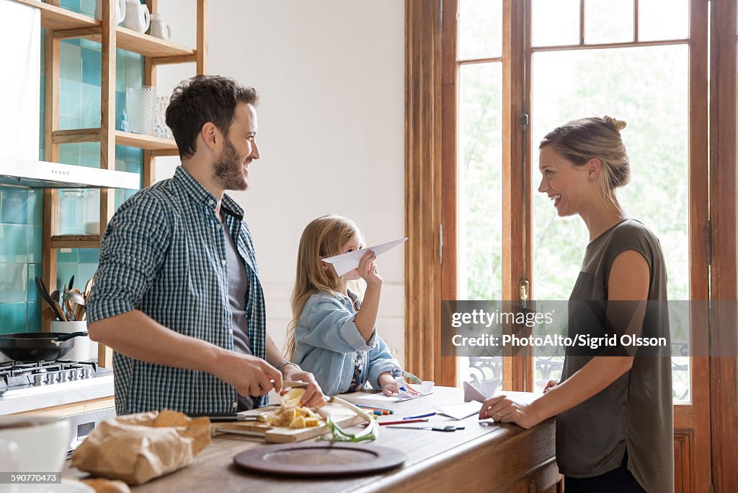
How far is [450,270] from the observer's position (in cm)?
385

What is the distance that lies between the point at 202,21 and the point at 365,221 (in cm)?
124

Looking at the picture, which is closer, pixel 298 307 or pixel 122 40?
pixel 298 307

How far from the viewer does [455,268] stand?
384cm

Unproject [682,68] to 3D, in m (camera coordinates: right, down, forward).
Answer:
(1.45, -0.82, 3.53)

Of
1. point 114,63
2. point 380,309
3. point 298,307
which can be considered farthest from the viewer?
point 380,309

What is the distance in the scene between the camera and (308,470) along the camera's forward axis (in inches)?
47.7

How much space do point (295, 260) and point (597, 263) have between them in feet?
8.24

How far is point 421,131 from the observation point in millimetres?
3850

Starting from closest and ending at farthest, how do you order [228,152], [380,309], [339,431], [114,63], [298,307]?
[339,431], [228,152], [298,307], [114,63], [380,309]

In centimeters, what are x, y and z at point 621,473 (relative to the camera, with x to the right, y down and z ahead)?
(58, 52, 175)

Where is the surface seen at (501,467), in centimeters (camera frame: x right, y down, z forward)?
(28, 47, 164)

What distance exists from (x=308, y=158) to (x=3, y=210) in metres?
1.58

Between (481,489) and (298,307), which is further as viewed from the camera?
(298,307)

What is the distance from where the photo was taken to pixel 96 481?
3.33ft

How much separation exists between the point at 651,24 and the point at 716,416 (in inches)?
71.5

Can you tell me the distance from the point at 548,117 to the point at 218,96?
2.23 m

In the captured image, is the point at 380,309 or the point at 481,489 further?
the point at 380,309

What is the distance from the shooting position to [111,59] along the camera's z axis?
3.06 meters

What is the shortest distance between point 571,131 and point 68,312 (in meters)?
2.14

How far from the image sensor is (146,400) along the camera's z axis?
172cm

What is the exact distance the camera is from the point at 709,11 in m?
3.47

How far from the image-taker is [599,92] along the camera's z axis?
12.1 ft
